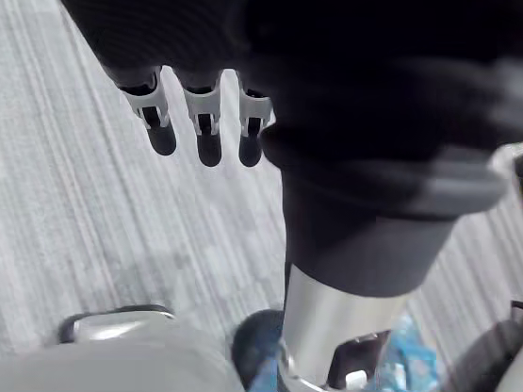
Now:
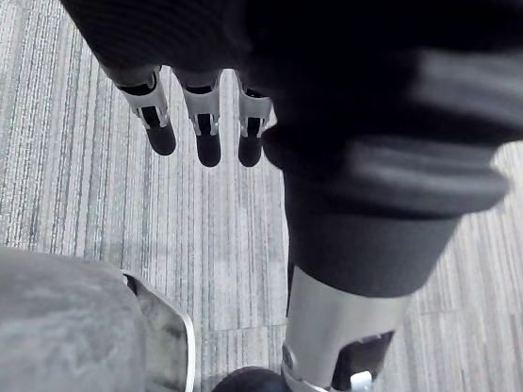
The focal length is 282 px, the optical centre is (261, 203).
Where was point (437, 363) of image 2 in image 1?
hidden
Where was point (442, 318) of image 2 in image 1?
hidden
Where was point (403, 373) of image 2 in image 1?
hidden
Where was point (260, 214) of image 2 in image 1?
[223, 209]
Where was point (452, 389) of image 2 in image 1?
hidden
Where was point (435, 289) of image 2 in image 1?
hidden
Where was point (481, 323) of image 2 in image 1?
hidden
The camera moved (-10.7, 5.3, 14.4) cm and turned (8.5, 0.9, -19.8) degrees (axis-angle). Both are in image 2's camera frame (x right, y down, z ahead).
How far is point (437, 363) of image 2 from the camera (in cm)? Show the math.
In image 1: hidden, so can't triangulate
Depth: about 60.5 cm
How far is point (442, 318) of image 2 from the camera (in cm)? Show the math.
In image 1: hidden, so can't triangulate
Depth: about 64.3 cm
